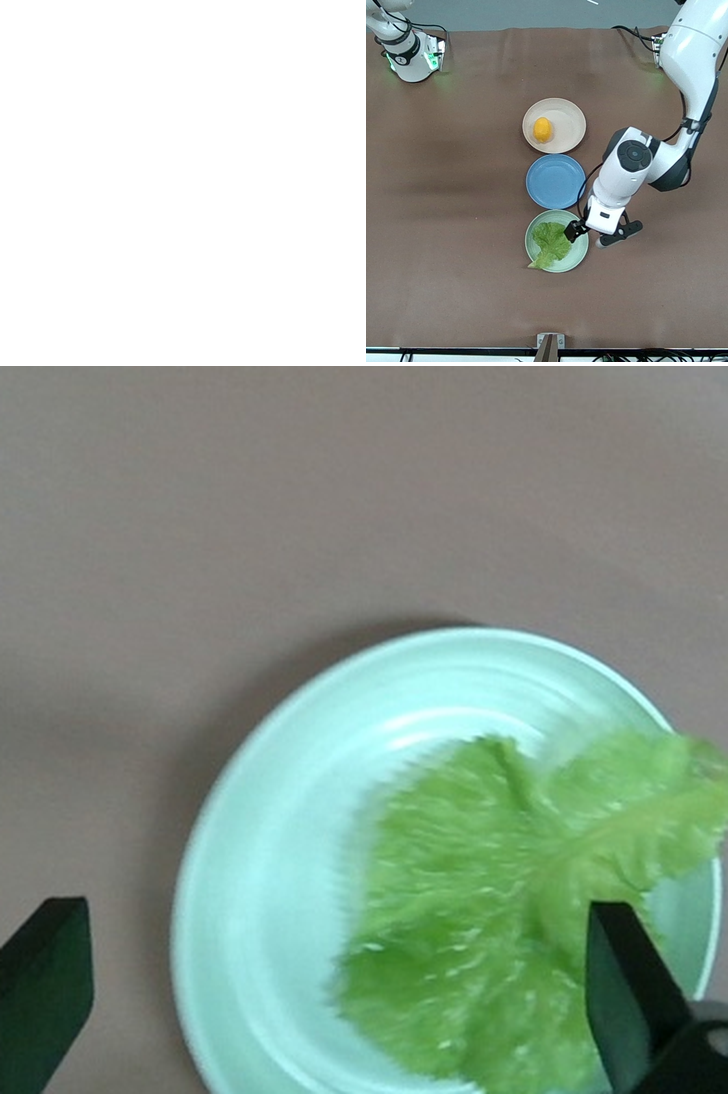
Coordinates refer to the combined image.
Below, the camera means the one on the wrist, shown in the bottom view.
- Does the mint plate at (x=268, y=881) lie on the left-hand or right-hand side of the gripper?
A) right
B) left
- B)
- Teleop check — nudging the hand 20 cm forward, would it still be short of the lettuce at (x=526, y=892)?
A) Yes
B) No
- B)
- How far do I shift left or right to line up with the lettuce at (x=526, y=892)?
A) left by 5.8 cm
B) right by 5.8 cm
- B)
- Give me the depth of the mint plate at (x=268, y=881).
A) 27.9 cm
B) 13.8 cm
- A)
